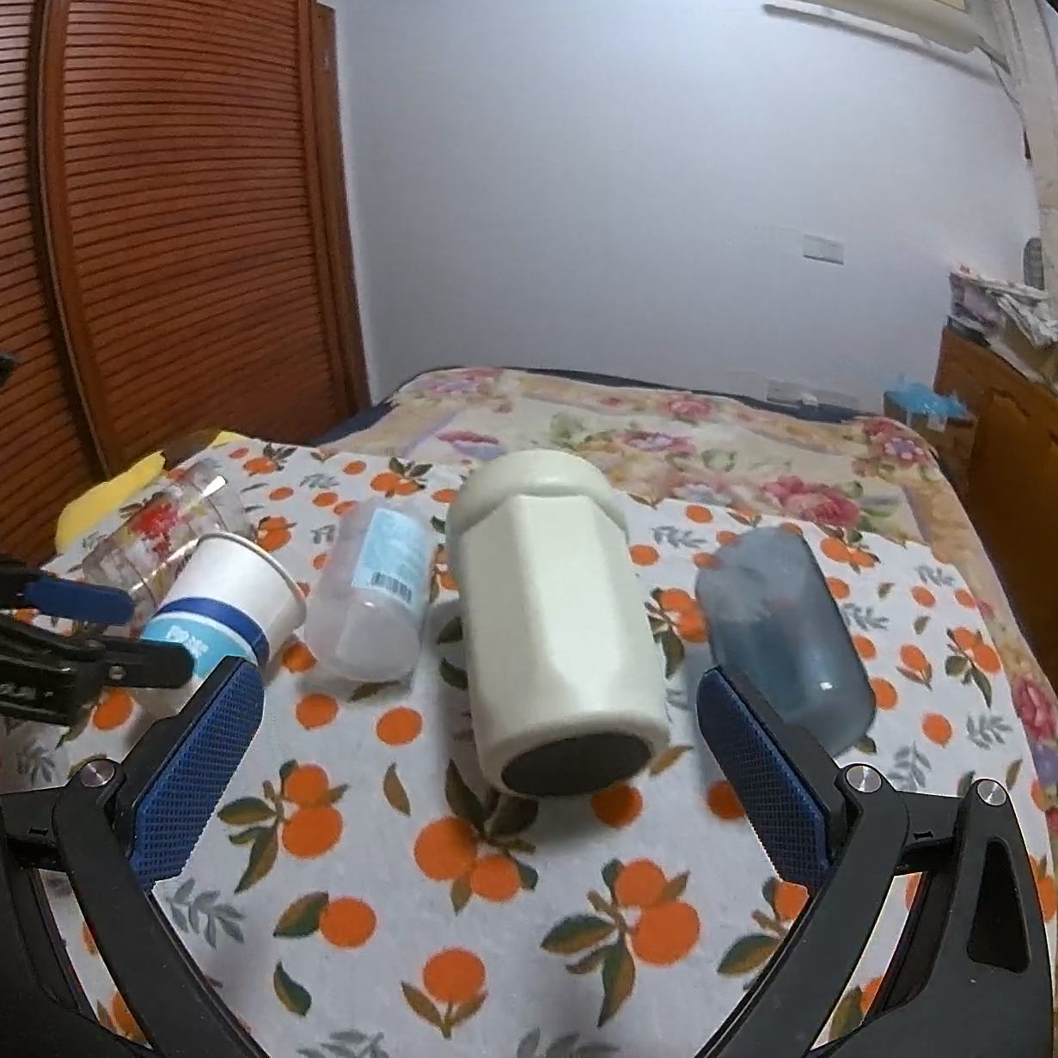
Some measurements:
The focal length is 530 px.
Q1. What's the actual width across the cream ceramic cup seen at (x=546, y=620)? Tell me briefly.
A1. Somewhere near 7.0 centimetres.

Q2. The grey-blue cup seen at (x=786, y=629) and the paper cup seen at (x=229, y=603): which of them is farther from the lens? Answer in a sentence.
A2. The paper cup is more distant.

